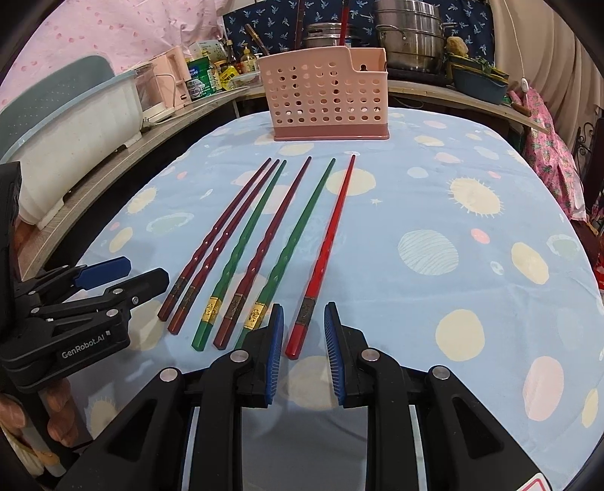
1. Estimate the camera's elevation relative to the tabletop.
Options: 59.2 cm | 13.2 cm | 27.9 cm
13.2 cm
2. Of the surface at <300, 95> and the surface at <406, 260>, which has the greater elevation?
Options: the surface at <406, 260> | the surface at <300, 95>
the surface at <300, 95>
